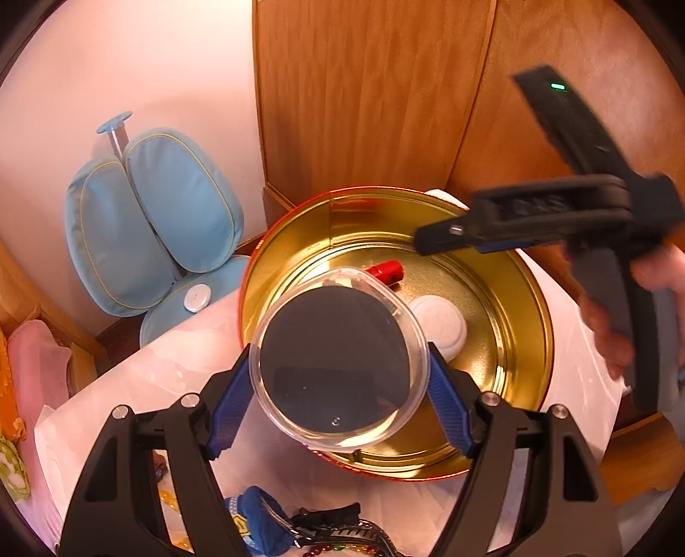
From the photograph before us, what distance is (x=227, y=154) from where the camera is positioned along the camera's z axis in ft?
2.700

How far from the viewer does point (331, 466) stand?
0.177 metres

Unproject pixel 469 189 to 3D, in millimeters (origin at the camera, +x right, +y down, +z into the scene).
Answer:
(233, -166, 411)

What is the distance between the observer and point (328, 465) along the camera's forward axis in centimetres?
17.8

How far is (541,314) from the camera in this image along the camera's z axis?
188mm

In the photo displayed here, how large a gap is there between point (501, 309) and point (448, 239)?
181mm

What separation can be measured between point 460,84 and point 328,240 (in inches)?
12.62

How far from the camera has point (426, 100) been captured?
1.140 feet

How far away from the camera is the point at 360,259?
30.7 centimetres

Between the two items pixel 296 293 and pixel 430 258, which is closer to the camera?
pixel 296 293

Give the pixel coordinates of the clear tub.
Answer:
[338,360]

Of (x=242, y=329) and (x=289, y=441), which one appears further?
(x=289, y=441)

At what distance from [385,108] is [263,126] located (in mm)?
576

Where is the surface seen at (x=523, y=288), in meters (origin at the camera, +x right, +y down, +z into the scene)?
(0.183, 0.007, 0.216)

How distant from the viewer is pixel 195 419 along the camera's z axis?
0.214 feet

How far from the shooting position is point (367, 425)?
0.299 ft

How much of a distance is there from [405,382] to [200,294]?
25.79 inches

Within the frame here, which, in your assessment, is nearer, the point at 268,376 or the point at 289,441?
the point at 268,376
